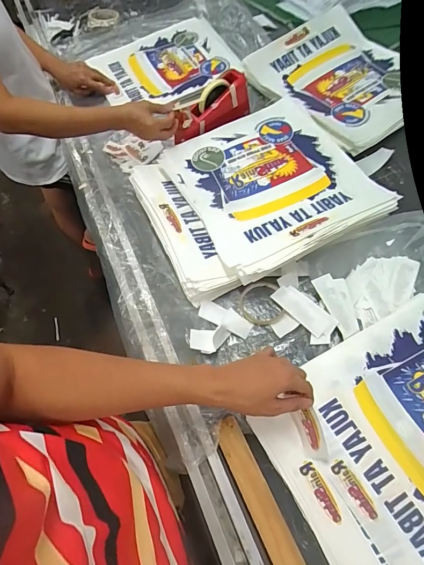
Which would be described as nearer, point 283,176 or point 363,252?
point 363,252

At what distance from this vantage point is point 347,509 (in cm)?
48.8

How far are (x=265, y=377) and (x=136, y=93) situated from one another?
2.812ft

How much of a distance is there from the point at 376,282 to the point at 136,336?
0.441 metres

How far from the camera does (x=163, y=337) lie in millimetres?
609

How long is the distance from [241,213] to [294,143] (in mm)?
226

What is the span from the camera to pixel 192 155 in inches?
30.84

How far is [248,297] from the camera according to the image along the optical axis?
0.664 meters

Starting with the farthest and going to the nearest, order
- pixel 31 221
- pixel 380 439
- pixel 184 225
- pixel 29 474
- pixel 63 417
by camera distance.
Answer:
1. pixel 31 221
2. pixel 184 225
3. pixel 380 439
4. pixel 63 417
5. pixel 29 474

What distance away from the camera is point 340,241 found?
669 mm

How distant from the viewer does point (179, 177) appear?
0.757 meters

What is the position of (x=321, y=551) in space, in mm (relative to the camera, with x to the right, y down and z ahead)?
(147, 360, 475)

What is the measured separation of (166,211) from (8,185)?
2.013 meters

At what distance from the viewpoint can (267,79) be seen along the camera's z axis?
2.923 feet

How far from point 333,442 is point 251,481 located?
13.4 centimetres

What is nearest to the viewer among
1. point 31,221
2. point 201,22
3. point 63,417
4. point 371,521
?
point 63,417

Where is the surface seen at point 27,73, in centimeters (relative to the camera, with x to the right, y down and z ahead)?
(-43.2, -48.9, 83.0)

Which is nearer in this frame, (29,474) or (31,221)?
(29,474)

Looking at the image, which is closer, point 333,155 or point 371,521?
point 371,521

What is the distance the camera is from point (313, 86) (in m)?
0.879

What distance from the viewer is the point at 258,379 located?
0.458m

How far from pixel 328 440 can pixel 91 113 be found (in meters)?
0.750

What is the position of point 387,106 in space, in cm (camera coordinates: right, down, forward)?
(40.6, -40.8, 82.3)
